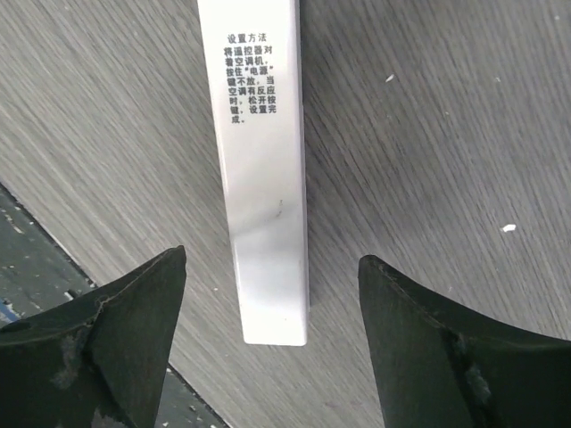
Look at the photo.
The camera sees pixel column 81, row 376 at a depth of 2.8 in.
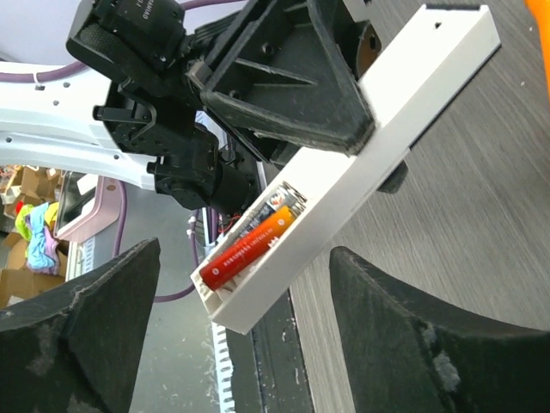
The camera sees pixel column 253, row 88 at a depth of 7.1 in.
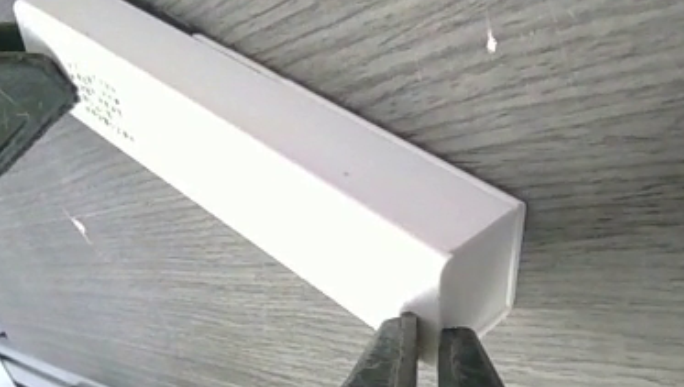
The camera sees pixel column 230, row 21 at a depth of 7.7 in.
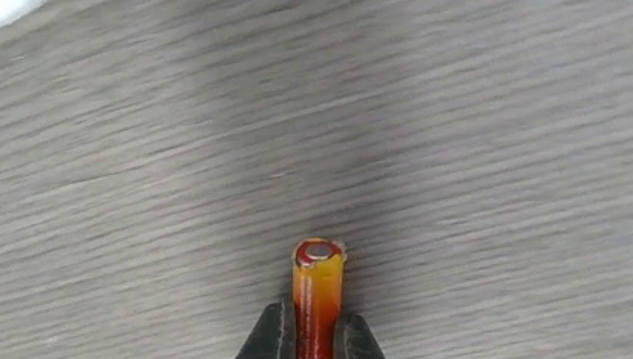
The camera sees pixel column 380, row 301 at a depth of 5.8 in.
